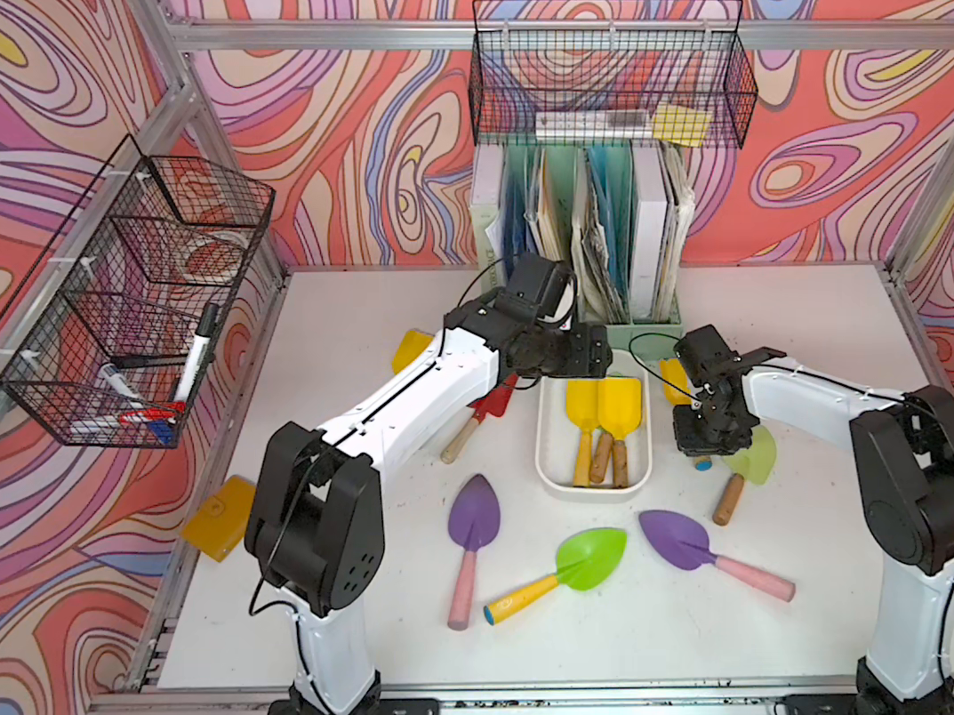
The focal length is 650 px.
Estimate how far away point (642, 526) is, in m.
0.898
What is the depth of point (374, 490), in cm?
47.6
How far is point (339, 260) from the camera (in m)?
1.259
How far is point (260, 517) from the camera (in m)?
0.501
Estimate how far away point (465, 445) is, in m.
0.979
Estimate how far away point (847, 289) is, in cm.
121.1
